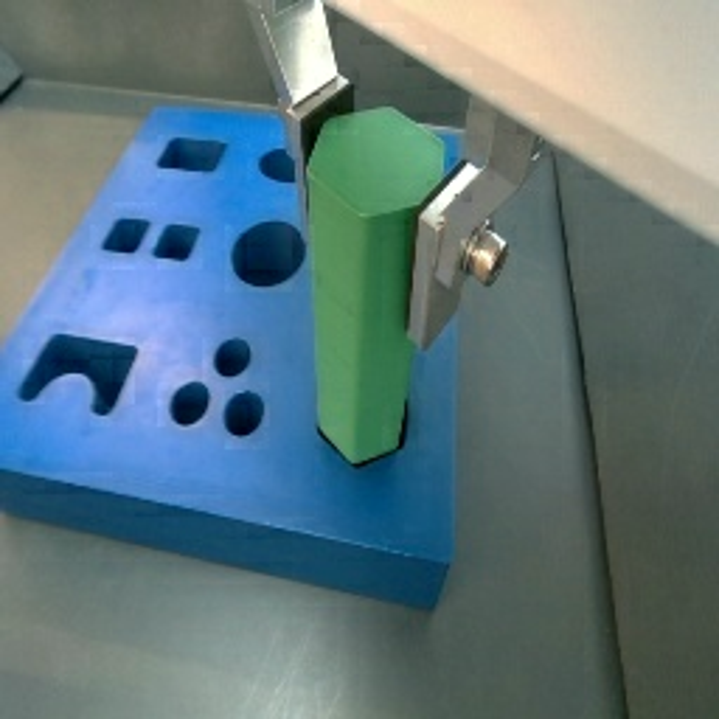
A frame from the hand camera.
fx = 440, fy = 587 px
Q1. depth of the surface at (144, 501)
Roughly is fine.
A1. 0.18 m

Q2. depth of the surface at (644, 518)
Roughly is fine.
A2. 0.20 m

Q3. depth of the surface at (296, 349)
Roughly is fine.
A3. 0.22 m

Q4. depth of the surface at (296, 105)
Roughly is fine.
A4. 0.12 m

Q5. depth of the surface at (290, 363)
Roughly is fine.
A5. 0.21 m

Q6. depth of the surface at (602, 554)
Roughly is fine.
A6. 0.22 m

